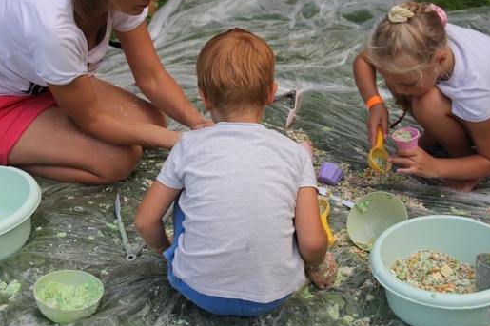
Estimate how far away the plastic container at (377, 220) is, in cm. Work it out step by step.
Edge pixels: (349, 239), (399, 198)
Physical size ≈ 20.5 cm
Size in pixels = √((399 - 349)² + (239 - 198)²) = 65 px
Focal length ≈ 730 px
Depth = focal length · physical size / size in pixels = 730 · 20.5 / 65 = 230.2 cm
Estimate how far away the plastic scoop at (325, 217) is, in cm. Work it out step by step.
Edge pixels: (323, 197), (329, 245)
Physical size ≈ 15.6 cm
Size in pixels = √((329 - 323)² + (245 - 197)²) = 48 px
Depth = focal length · physical size / size in pixels = 730 · 15.6 / 48 = 237.2 cm
